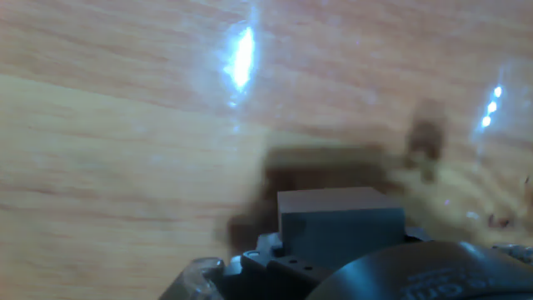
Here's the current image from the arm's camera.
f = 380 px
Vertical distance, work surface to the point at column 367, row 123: 0.0 centimeters
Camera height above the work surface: 30.4 centimeters
